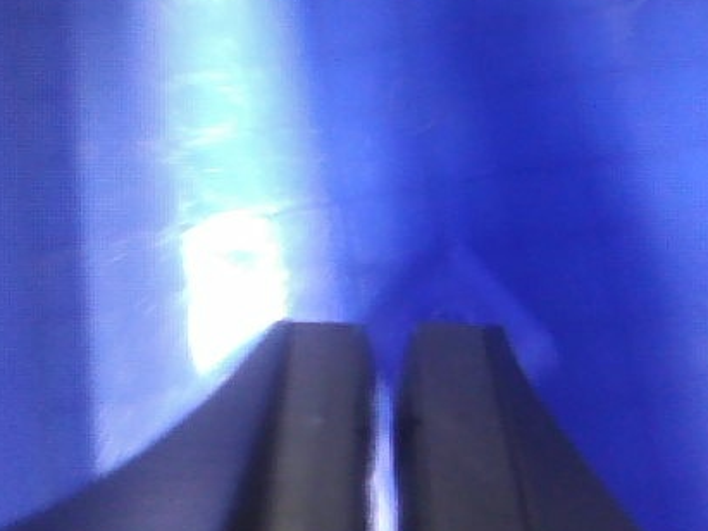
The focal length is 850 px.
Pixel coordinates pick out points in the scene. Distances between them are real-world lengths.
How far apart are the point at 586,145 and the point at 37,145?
216 mm

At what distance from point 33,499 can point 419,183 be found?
177 millimetres

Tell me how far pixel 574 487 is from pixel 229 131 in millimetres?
277

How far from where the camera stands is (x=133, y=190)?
1.100ft

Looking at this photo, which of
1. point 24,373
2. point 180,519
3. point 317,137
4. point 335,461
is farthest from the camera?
point 317,137

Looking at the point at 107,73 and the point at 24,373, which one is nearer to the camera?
the point at 24,373

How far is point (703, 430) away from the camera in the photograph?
1.006 ft

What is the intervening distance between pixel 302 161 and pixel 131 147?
0.07m

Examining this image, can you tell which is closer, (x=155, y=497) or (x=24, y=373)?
(x=155, y=497)

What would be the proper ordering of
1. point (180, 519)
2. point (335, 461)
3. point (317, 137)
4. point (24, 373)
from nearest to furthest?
1. point (180, 519)
2. point (335, 461)
3. point (24, 373)
4. point (317, 137)

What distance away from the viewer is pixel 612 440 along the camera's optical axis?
307 mm

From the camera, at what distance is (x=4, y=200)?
0.32m

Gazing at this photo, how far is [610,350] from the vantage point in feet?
1.02

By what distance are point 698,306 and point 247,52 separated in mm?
202

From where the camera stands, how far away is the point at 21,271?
317 millimetres

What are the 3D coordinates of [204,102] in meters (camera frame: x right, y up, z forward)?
(-0.061, 0.067, 0.344)

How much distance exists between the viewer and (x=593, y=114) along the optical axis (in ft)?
1.09

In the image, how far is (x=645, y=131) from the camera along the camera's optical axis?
330 millimetres

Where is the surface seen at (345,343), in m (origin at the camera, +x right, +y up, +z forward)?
(-0.001, -0.010, 0.107)

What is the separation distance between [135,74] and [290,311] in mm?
121

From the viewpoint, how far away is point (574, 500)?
0.08 meters

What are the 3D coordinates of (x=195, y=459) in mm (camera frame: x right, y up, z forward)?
(-15, -18, 82)
